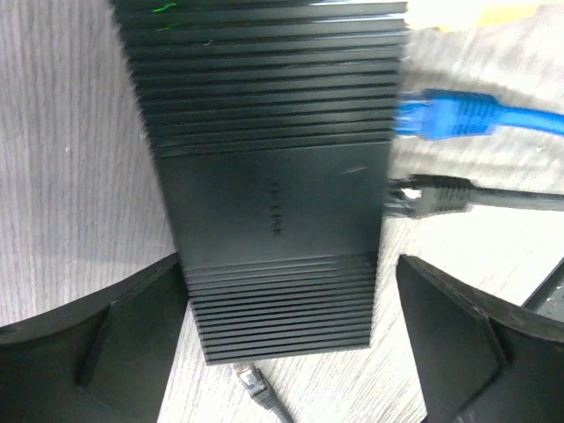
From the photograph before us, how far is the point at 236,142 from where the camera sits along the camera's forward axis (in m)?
0.098

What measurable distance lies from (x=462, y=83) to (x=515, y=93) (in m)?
0.023

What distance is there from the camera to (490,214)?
6.39 inches

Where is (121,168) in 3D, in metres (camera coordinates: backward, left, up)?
(-0.127, 0.053, 0.014)

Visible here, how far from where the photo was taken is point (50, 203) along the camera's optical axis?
131 millimetres

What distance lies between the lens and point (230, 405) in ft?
0.705

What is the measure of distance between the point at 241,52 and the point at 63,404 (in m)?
0.079

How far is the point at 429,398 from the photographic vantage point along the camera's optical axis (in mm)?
111

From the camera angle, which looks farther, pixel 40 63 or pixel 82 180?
pixel 82 180

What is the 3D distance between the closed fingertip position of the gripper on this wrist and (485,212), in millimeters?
88

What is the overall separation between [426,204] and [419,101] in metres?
0.044

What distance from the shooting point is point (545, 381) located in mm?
58

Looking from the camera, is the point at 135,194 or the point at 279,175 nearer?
the point at 279,175

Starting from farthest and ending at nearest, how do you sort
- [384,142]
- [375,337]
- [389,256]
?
1. [375,337]
2. [389,256]
3. [384,142]

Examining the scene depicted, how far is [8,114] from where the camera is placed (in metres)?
0.113

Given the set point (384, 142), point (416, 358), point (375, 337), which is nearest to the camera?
point (384, 142)

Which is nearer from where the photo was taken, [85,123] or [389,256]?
[85,123]

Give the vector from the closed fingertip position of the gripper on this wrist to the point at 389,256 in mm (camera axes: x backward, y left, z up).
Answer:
(-18, -44, -1)

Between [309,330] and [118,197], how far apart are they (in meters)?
0.083

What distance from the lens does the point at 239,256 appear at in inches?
4.69

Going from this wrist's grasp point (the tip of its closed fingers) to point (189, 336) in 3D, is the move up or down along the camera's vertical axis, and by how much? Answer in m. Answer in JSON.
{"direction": "down", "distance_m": 0.039}

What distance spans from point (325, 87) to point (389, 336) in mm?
152

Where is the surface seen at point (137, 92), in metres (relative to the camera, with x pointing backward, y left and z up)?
(-0.089, 0.033, 0.028)

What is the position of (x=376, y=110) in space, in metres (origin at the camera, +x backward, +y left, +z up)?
(-0.097, -0.025, 0.026)

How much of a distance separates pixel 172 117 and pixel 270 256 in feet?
0.168

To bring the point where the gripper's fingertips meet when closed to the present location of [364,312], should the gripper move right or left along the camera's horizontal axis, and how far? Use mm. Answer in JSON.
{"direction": "right", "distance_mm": 26}

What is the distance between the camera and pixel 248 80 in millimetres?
90
